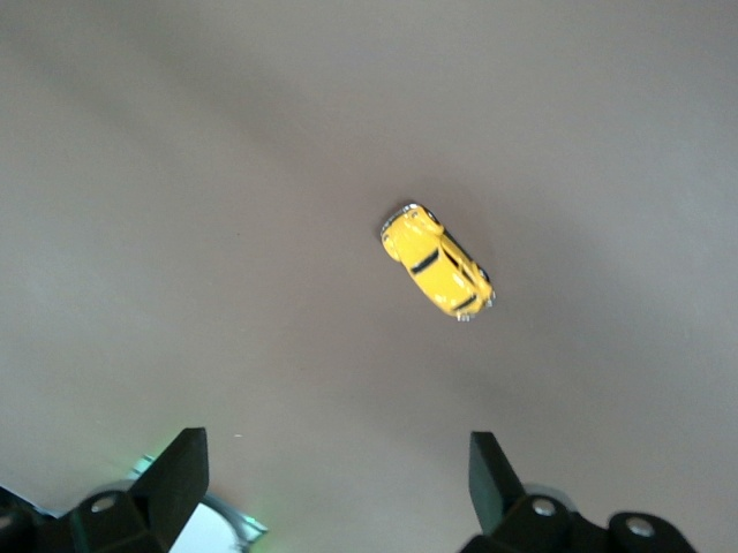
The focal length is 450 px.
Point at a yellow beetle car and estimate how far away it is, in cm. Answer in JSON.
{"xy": [416, 241], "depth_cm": 35.3}
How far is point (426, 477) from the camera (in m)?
0.50
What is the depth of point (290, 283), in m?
0.42
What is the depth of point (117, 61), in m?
0.35
